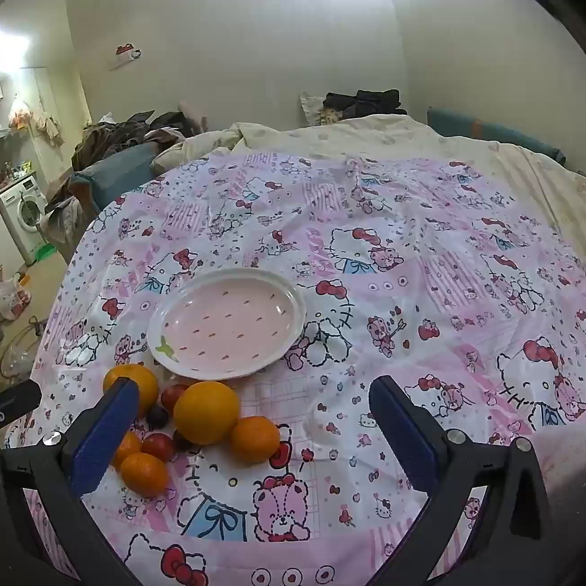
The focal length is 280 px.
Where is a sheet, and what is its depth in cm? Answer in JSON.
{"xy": [429, 279], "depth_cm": 33.0}
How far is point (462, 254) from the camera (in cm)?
34.4
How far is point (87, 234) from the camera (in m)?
0.515
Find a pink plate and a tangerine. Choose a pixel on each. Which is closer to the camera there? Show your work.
Pink plate: pixel (229, 322), depth ≈ 36.7 cm
Tangerine: pixel (207, 409), depth ≈ 21.8 cm
Depths: 21.8 < 36.7
Closer: tangerine
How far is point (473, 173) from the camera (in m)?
0.555
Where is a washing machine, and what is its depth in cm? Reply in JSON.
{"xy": [21, 220], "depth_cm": 188.1}
